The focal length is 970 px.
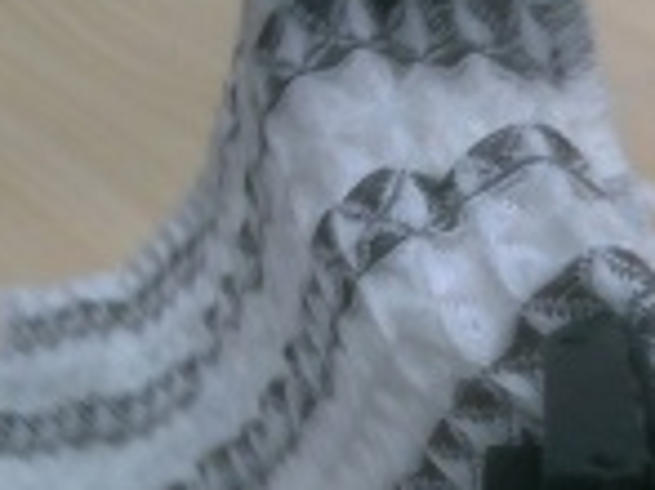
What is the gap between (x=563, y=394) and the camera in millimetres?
83

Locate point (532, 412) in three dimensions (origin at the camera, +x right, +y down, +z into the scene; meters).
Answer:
(0.020, 0.016, 0.094)

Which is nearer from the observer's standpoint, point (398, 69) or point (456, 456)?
point (456, 456)

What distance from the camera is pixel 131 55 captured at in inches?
17.95

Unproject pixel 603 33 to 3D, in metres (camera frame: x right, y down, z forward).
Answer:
(0.118, -0.092, 0.410)

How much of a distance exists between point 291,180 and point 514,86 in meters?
0.03

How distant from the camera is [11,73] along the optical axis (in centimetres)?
46.0

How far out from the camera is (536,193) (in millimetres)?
112

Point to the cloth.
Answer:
(282, 345)

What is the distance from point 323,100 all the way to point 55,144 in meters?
0.29

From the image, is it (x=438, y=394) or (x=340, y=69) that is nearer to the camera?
(x=438, y=394)

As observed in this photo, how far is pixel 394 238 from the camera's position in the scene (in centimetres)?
11.5

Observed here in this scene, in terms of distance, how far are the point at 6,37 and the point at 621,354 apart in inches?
17.32

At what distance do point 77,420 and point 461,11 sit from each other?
0.20m

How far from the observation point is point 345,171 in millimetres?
131

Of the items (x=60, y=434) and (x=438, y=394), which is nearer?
(x=438, y=394)

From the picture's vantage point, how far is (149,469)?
274 millimetres

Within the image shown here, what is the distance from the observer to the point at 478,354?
98 millimetres
